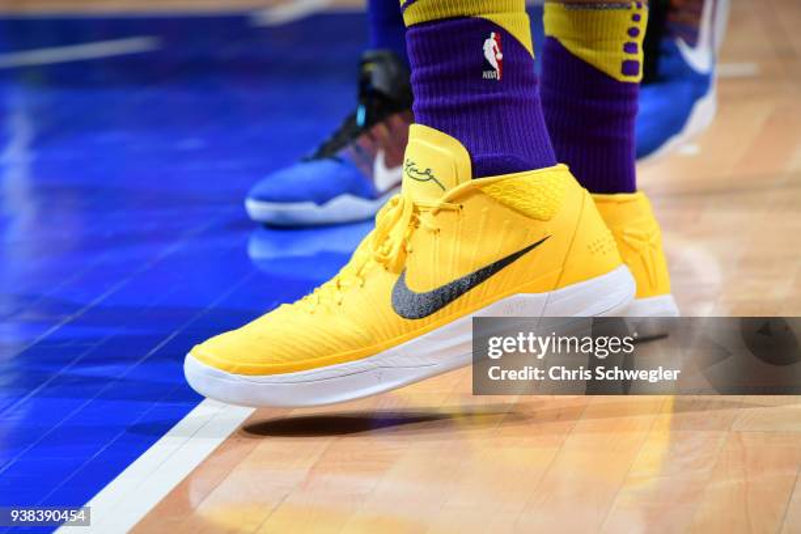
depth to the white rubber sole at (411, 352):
4.5 ft
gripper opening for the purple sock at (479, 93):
0.3 ft
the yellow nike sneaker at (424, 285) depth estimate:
4.5 ft
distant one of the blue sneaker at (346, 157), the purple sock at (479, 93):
the blue sneaker
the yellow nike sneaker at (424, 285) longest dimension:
0.9 ft
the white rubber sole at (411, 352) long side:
1.0 ft
